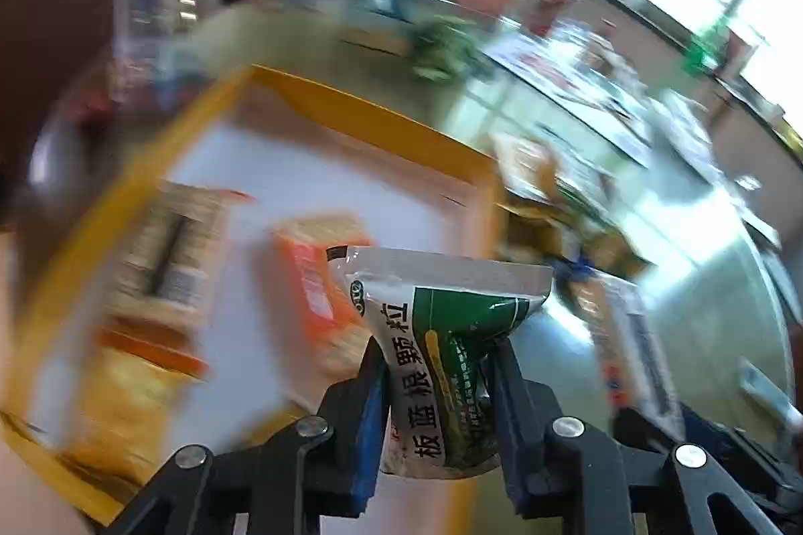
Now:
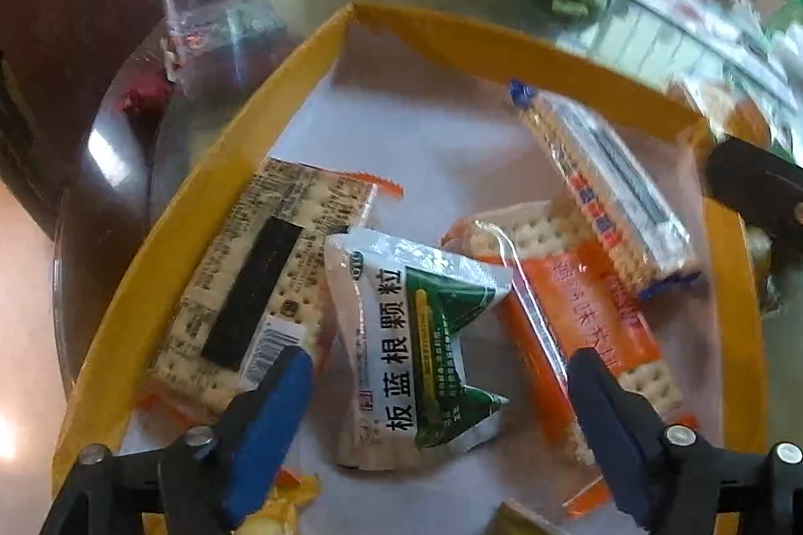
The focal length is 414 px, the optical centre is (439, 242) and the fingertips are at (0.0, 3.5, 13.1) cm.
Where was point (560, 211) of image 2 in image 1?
[349, 220]
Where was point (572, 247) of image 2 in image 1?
[346, 241]
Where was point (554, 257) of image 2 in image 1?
[330, 246]
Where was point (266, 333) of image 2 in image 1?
[175, 275]
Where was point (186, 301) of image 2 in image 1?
[119, 261]
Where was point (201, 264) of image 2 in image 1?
[128, 241]
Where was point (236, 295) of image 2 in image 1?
[158, 258]
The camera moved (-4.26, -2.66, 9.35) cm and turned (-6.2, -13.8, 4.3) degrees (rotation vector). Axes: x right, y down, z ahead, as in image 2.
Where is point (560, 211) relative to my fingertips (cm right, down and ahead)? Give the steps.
In image 1: (349, 220)
Lens distortion: small
Without the rotation = (349, 220) rotated by (6.2, 13.8, -4.3) degrees = (447, 179)
Disparity in x = 447 − 560 = -113 px
Pixels from centre = 447 − 439 = 8 px
Depth = (focal length × move right − pixels from centre × move ahead) ÷ disparity = (414 × (-4.26) − 8 × 9.35) ÷ (-113) = (-1763.64 − 74.8) ÷ (-113) = -1838.44 ÷ (-113) = 16.3 cm
Right of the camera ≈ 4.9 cm
Down from the camera ≈ -1.2 cm
From the fingertips = (right, down, depth) − fingertips = (4.9, -1.2, 16.3) − (0.0, 3.5, 13.1) = (4.9, -4.7, 3.2) cm
Between the fingers? no
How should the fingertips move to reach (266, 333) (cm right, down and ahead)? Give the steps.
In image 1: (175, 275)
Lens distortion: significant, but it mostly cancels in the depth
Without the rotation = (175, 275) rotated by (6.2, 13.8, -4.3) degrees = (301, 243)
Disparity in y = 243 − 333 = -90 px
Pixels from centre = 243 − 242 = 1 px
Depth = (focal length × move down − pixels from centre × move ahead) ÷ disparity = (414 × (-2.66) − 1 × 9.35) ÷ (-90) = (-1101.24 − 9.35) ÷ (-90) = -1110.59 ÷ (-90) = 12.3 cm
Right of the camera ≈ -5.6 cm
Down from the camera ≈ 2.9 cm
From the fingertips = (right, down, depth) − fingertips = (-5.6, 2.9, 12.3) − (0.0, 3.5, 13.1) = (-5.6, -0.6, -0.8) cm
Between the fingers? no
